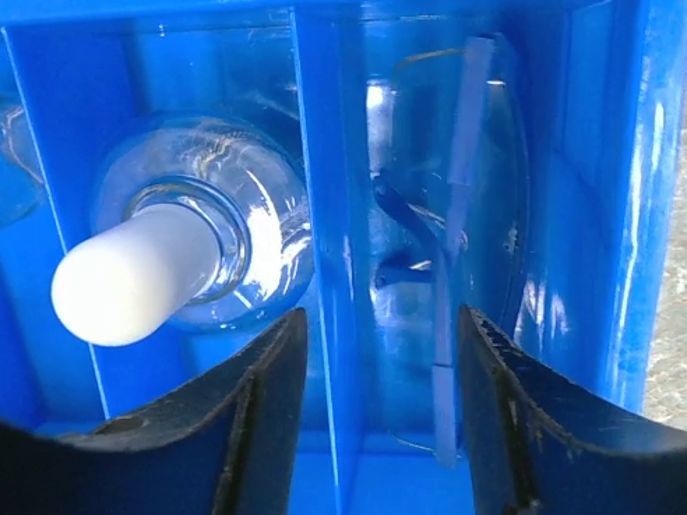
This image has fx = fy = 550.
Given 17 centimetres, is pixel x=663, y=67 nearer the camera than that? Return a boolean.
true

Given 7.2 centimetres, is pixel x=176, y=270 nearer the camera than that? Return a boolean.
false

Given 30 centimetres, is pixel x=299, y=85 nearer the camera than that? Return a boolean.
true

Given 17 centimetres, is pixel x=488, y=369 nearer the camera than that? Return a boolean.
true

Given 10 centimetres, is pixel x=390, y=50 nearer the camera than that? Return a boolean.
false

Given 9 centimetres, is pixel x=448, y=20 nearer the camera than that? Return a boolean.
false

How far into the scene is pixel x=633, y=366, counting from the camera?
It's about 13.8 centimetres away.

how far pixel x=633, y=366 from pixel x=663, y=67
Best guess: 7.5 centimetres.

